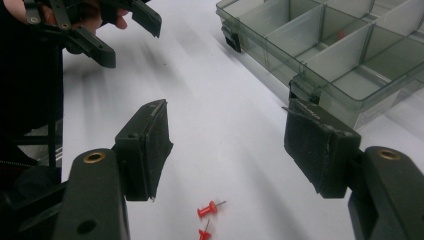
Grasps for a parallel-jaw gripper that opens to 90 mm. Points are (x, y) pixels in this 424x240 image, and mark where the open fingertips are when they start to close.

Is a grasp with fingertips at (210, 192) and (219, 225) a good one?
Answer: Yes

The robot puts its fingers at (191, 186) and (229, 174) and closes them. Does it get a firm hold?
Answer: No

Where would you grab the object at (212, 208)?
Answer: [[171, 226], [245, 196]]

